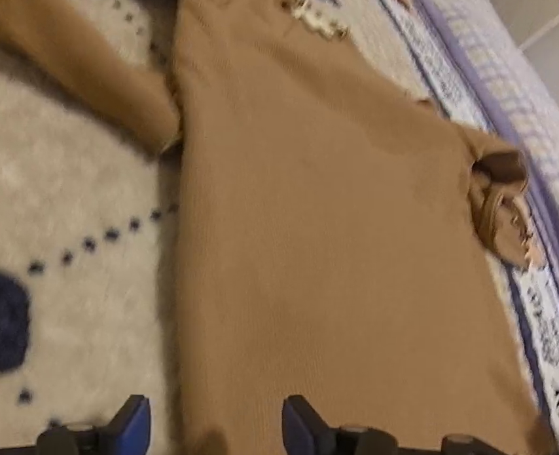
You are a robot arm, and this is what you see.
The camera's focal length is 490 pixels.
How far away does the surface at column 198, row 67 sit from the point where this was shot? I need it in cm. 27.4
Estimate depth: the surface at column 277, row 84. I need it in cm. 37.2
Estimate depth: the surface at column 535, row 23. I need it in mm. 1864
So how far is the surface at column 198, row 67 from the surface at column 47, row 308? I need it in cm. 16.7
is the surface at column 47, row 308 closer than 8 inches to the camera yes
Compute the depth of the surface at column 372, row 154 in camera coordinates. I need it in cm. 41.6
